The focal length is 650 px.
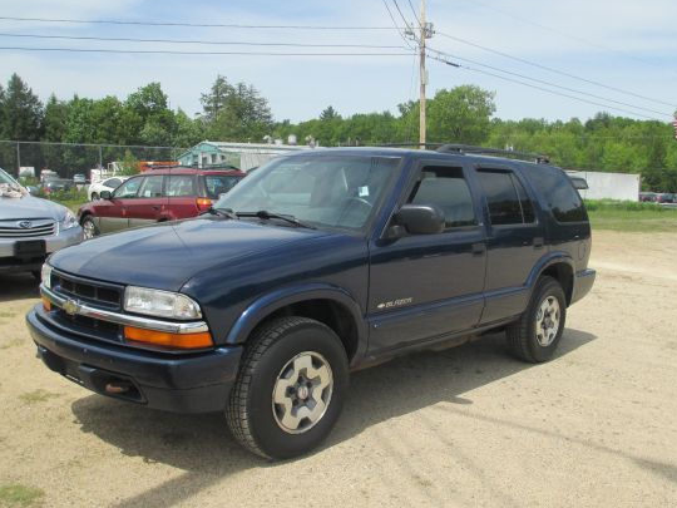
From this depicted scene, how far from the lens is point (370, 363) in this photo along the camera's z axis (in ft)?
14.0

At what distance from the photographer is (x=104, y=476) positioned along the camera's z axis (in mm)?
3525

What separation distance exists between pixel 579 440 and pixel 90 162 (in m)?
27.0

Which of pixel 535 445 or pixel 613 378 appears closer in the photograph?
pixel 535 445

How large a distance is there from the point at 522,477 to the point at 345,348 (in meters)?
1.30

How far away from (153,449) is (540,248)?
361 cm

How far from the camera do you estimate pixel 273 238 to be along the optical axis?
12.8ft

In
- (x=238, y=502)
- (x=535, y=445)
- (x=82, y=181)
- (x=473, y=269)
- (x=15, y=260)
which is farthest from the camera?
(x=82, y=181)

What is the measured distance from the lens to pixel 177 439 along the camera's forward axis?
401cm

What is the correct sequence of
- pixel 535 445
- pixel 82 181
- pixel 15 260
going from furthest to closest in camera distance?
pixel 82 181 > pixel 15 260 > pixel 535 445

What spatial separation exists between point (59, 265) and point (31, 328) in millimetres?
435

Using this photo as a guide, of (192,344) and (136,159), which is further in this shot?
(136,159)

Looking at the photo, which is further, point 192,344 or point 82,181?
point 82,181

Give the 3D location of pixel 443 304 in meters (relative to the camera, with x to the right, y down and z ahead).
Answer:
(0.75, 0.36, 4.64)

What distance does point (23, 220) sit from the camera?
783 centimetres

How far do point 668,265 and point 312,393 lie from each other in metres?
12.6

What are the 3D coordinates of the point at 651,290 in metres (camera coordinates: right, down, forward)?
(5.11, 0.59, 10.40)

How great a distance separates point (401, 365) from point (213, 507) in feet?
9.10

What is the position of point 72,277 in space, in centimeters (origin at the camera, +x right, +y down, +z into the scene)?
(-153, 14, 377)

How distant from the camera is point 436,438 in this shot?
13.6ft

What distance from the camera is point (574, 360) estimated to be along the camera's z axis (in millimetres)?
6127

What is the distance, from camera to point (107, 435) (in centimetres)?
404

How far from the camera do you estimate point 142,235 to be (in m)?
4.15
